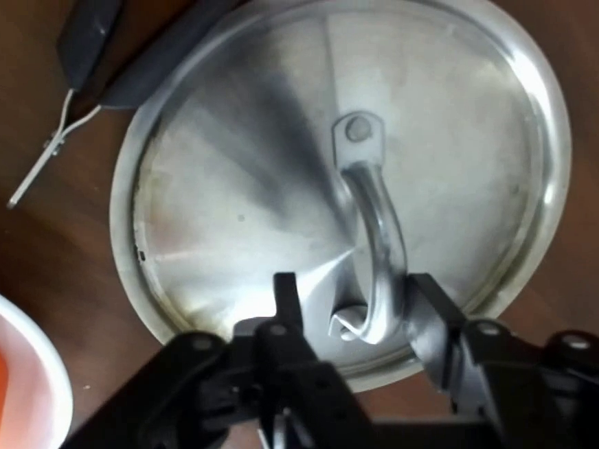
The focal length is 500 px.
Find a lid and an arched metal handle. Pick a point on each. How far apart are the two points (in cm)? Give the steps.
Lid: at (233, 193), depth: about 19.7 cm
Arched metal handle: at (358, 143), depth: about 18.7 cm
Difference across the image: about 5.0 cm
Depth difference = 19.7 - 18.7 = 1.0 cm
Total distance = sqrt(difference across the image^2 + depth difference^2) = sqrt(5.0^2 + 1.0^2) = 5.1 cm
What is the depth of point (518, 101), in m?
0.19
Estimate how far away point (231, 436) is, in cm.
27.6
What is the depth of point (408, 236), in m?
0.22
